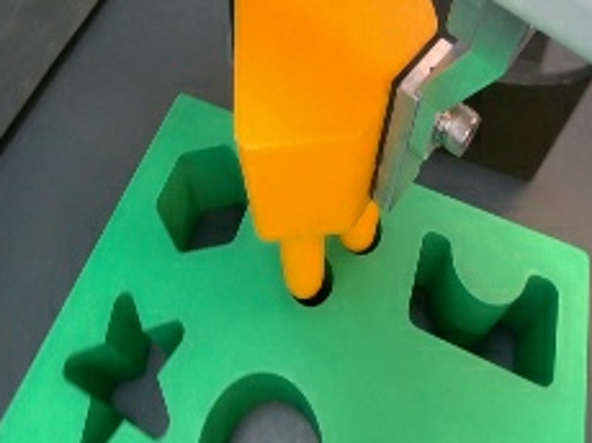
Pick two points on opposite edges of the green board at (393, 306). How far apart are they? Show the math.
Actual size ≈ 24.5 cm
Edges: (65, 306), (585, 306)
Apparent size = 585 − 65 = 520 px
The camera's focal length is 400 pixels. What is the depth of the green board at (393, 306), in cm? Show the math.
Depth = focal length × actual size ÷ apparent size = 400 × 24.5 ÷ 520 = 18.8 cm
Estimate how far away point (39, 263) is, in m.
0.266
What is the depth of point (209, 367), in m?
0.181
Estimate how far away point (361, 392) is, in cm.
17.2
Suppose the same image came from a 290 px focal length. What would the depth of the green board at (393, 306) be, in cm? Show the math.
Depth = focal length × actual size ÷ apparent size = 290 × 24.5 ÷ 520 = 13.7 cm
